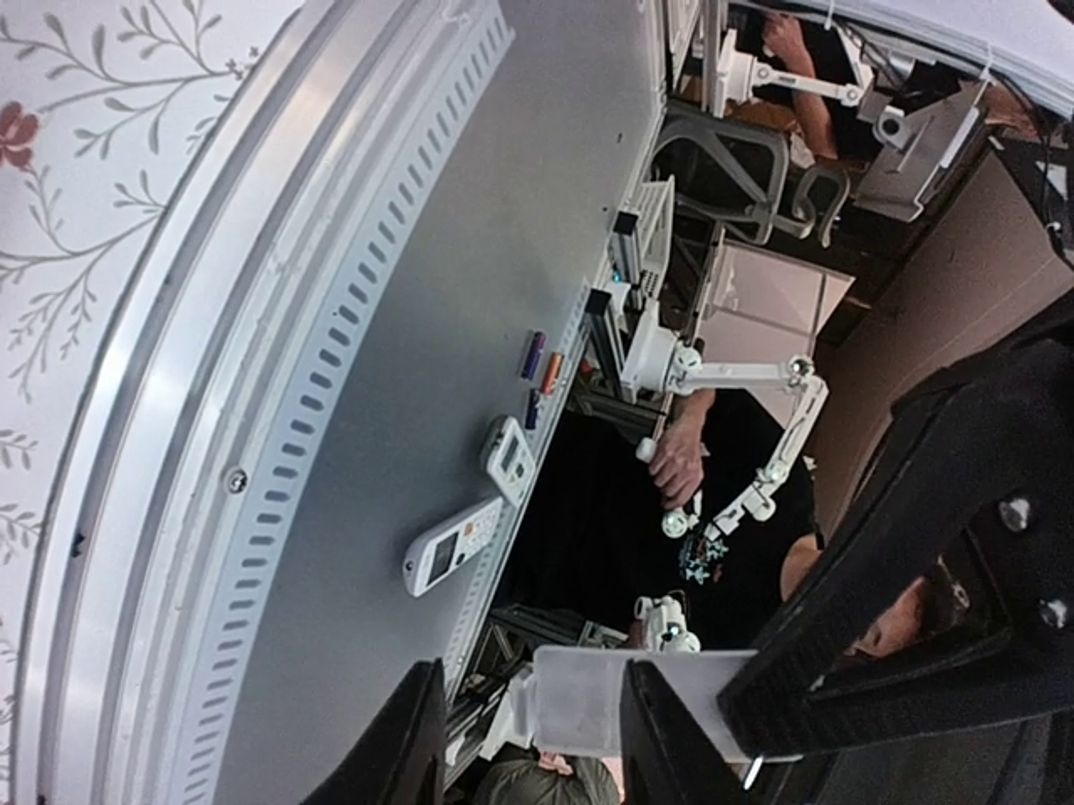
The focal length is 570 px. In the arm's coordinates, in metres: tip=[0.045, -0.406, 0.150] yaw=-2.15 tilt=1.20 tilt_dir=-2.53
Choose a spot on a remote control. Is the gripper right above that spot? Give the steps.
Remote control: at (445, 545)
Spot straight below the gripper: (534, 690)
Gap right in the image ~ 0.138 m (as if seen from straight overhead; perspective puts the point's pixel left of the landing spot)
Gap up in the image ~ -0.254 m (as if seen from straight overhead; perspective puts the point's pixel above the landing spot)
Image right, in the arm's axes = (cos(yaw), sin(yaw)) = (cos(-2.15), sin(-2.15)) = (-0.547, -0.837)
Image up, in the arm's axes = (-sin(yaw), cos(yaw)) = (0.837, -0.547)
Move = gap right * image right + gap up * image up = 0.138 * (-0.547, -0.837) + (-0.254) * (0.837, -0.547) = (-0.288, 0.023) m
Goal = tip + move = (0.045, -0.406) + (-0.288, 0.023) = (-0.243, -0.383) m
Length of the move = sqrt((-0.288)**2 + 0.023**2) = 0.289 m
Lined up (within 0.02 m)? 0.289 >= 0.02, so no
